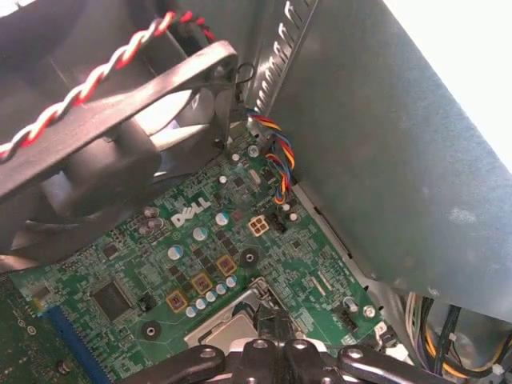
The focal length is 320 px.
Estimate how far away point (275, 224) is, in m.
0.204
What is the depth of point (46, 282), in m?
0.191
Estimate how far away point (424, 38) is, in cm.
7.9
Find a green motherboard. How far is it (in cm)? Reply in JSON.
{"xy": [136, 291], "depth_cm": 19.7}
